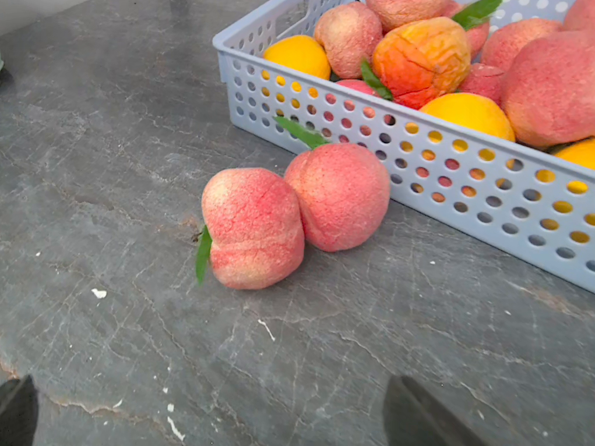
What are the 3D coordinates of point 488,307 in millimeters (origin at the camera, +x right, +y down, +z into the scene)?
(112, 46, 283)

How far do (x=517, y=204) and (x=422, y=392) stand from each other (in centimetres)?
21.2

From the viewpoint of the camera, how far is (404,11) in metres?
0.360

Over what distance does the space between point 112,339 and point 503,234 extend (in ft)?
0.861

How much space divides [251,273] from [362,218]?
0.078 m

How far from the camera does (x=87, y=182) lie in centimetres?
31.7

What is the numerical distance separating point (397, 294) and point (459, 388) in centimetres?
5.6

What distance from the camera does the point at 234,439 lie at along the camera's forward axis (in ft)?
0.712

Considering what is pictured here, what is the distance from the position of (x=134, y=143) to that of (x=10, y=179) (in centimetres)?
11.8

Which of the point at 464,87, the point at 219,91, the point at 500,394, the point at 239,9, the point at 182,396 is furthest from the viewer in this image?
the point at 239,9

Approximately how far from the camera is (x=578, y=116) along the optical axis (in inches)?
10.67

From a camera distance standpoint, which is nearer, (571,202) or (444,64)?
(571,202)

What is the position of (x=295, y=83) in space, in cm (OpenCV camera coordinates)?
(-0.3, -10.3, 30.6)

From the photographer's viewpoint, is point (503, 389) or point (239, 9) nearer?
point (503, 389)

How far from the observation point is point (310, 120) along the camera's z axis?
319mm

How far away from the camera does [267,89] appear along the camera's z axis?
1.052 ft

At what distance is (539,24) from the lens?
0.373 meters

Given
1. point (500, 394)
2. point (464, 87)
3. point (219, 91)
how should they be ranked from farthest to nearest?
1. point (219, 91)
2. point (464, 87)
3. point (500, 394)

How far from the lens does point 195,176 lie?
333 mm

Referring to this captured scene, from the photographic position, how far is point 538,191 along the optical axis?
10.40 inches

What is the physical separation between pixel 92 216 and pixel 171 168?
7.9 cm

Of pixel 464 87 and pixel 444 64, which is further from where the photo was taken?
pixel 464 87

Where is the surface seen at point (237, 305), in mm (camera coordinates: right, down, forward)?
(-42, 50, 263)
